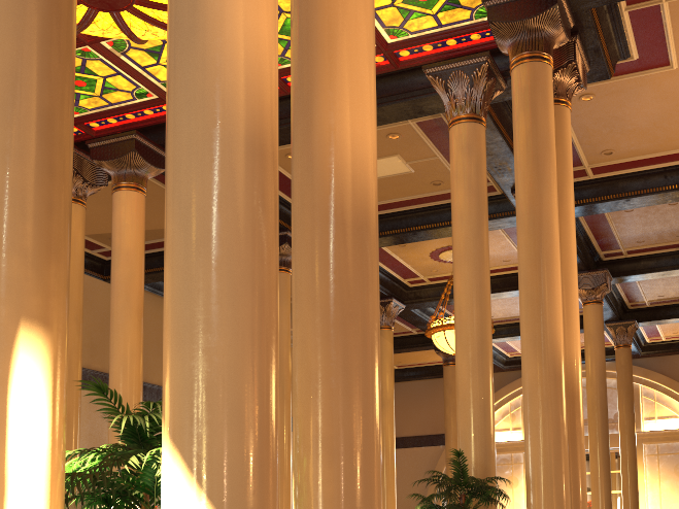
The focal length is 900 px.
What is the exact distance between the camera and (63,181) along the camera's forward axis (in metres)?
3.32

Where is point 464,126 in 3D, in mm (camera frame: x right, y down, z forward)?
(1171, -1201, 8859)

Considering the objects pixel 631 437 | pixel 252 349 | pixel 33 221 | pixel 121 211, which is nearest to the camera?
pixel 252 349

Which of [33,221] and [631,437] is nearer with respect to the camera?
[33,221]

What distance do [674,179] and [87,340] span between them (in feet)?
30.8

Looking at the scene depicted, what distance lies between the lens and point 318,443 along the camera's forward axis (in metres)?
3.31

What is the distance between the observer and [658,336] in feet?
71.6

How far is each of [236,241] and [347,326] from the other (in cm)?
82

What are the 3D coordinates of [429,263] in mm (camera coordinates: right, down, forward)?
(1564, 152, 15970)

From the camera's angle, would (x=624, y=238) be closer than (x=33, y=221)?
No

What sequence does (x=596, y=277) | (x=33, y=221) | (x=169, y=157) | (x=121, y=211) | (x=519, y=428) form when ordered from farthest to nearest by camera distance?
(x=519, y=428) > (x=596, y=277) > (x=121, y=211) > (x=33, y=221) > (x=169, y=157)

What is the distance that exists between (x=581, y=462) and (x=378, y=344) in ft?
15.4

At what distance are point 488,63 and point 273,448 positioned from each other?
22.3ft

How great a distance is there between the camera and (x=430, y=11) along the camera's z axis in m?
8.74

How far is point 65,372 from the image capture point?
3.16 m

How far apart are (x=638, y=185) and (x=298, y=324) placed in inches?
383

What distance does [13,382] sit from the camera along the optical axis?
299cm

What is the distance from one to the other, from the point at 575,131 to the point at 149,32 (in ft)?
17.2

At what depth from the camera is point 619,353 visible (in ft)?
61.9

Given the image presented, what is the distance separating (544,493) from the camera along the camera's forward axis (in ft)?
22.0

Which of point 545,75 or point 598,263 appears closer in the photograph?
point 545,75

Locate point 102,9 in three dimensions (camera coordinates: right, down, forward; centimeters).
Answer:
(-184, -184, 766)

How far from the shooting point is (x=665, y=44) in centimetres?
925
